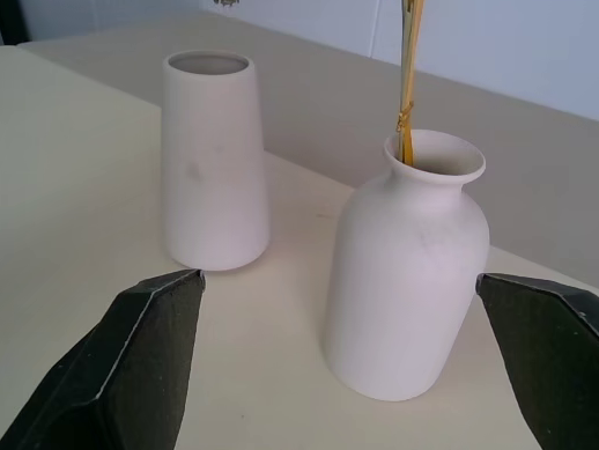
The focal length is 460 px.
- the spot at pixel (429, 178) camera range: 19.4cm
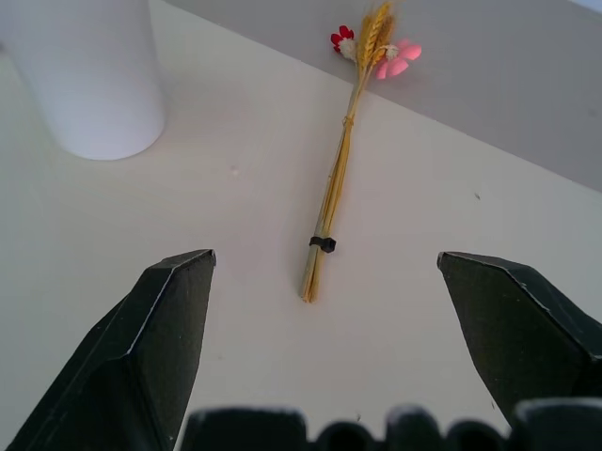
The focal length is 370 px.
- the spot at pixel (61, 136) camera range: 23.8cm
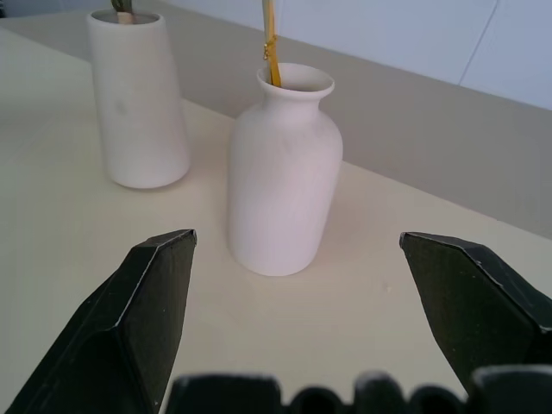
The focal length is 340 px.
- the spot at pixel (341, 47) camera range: 73.7cm
